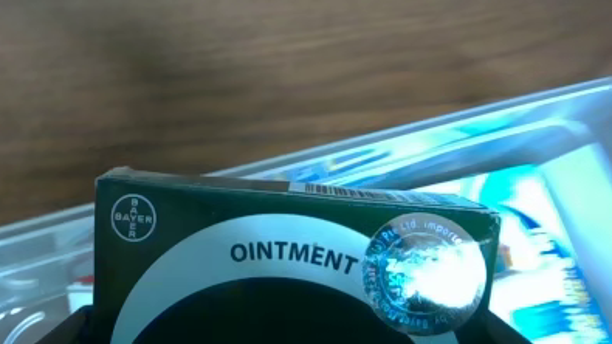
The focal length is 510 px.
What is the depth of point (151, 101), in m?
0.277
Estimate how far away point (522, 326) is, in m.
0.221
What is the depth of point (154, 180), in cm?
8.1
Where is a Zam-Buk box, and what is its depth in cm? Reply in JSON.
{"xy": [290, 304], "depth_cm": 7.7}
